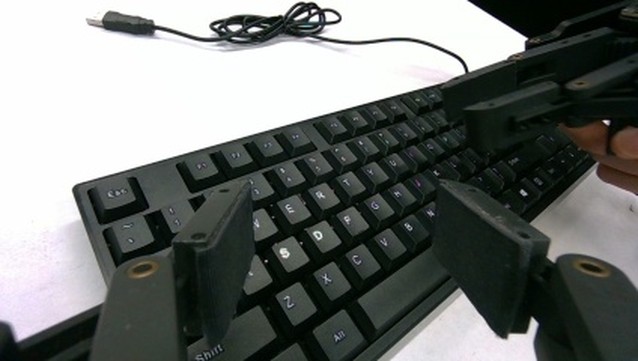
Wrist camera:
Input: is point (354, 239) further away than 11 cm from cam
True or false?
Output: true
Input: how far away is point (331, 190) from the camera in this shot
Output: Somewhere near 17.4 cm.
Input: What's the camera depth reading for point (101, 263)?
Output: Roughly 12.2 cm.
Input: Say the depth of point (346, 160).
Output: 18.4 cm from the camera.
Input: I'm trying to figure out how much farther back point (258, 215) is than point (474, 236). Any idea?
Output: Looks like 6.5 cm.
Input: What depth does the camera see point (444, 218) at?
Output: Its depth is about 9.6 cm.
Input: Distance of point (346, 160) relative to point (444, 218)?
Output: That's roughly 9.3 cm.
